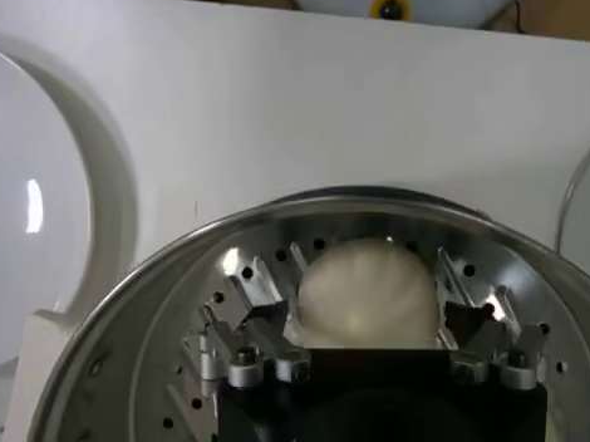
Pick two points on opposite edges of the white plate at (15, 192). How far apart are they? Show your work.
Actual size ≈ 26.5 cm
Edges: (16, 65), (16, 354)
Size in pixels = 354 - 65 = 289 px
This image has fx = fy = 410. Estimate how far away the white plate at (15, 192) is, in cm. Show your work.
Depth = focal length · actual size / size in pixels = 410 · 26.5 / 289 = 37.6 cm
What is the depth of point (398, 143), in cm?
37.4
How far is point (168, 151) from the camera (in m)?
0.38
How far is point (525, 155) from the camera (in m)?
0.37
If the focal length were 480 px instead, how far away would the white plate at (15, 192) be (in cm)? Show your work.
Depth = focal length · actual size / size in pixels = 480 · 26.5 / 289 = 44.0 cm
